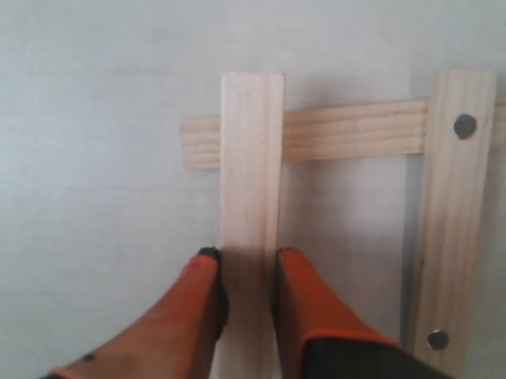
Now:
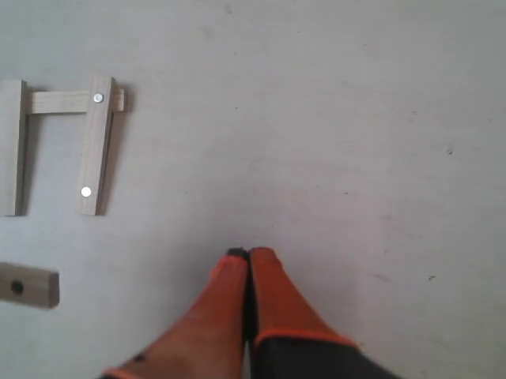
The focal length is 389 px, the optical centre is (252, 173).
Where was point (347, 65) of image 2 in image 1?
out of view
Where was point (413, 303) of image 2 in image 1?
out of view
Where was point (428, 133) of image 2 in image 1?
out of view
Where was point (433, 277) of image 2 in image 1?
out of view
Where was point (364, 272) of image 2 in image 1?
out of view
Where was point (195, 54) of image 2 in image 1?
out of view
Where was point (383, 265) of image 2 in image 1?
out of view
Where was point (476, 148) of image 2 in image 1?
out of view
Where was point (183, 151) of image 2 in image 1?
out of view
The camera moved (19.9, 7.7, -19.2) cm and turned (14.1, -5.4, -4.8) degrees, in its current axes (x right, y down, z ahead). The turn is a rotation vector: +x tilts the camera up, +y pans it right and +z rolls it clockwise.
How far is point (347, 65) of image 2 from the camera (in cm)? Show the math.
Match in image 1: out of view, so can't triangulate
Depth by eye ≈ 30.6 cm
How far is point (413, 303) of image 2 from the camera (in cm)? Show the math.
Match in image 1: out of view, so can't triangulate
Depth by eye ≈ 27.2 cm
